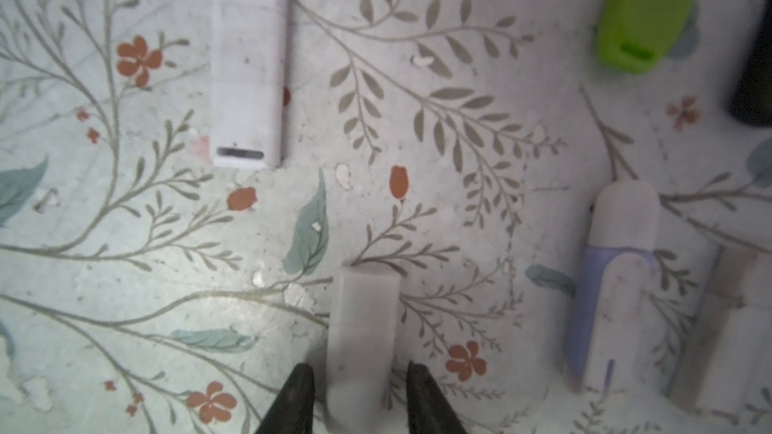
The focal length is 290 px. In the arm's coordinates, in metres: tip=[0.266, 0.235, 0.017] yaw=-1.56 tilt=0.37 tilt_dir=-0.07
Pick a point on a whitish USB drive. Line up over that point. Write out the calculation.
Whitish USB drive: pixel (364, 319)
Where the gripper would land: (361, 382)
Offset right in the image ≈ 0.000 m
Offset up in the image ≈ 0.021 m
Image right, in the arm's axes = (cos(yaw), sin(yaw)) = (cos(-1.56), sin(-1.56)) = (0.011, -1.000)
Image up, in the arm's axes = (-sin(yaw), cos(yaw)) = (1.000, 0.011)
Move = offset right × image right + offset up × image up = 0.000 × (0.011, -1.000) + 0.021 × (1.000, 0.011) = (0.021, 0.000) m
New position = tip + move = (0.266, 0.235) + (0.021, 0.000) = (0.287, 0.235) m
Length of the move = √(0.021² + 0.000²) = 0.021 m
Lined up before moving (within 0.02 m)? 0.021 ≥ 0.02, so no
